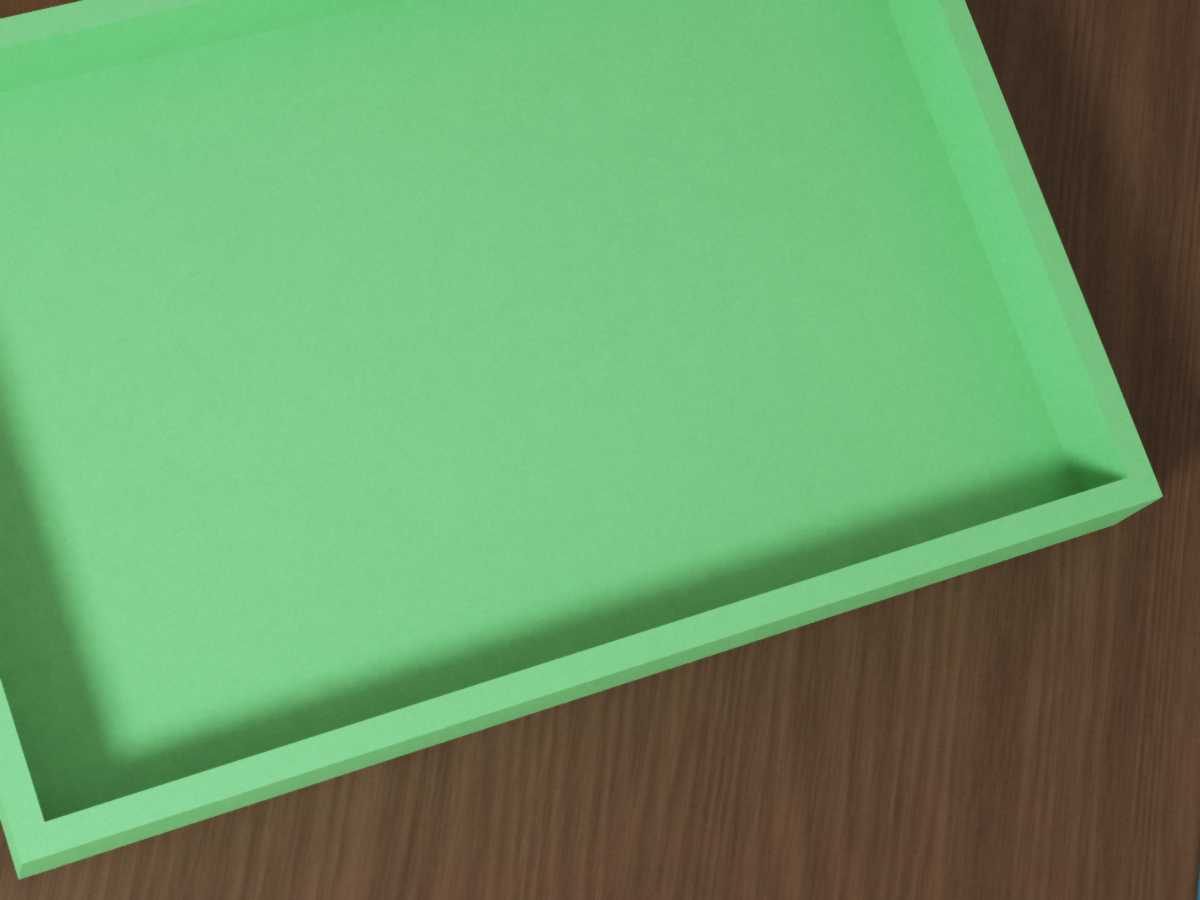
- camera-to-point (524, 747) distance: 64.1 centimeters
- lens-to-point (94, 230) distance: 64.6 centimeters
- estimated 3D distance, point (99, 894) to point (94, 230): 16.2 centimeters
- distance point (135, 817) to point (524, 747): 10.3 centimeters
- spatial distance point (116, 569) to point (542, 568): 10.4 centimeters
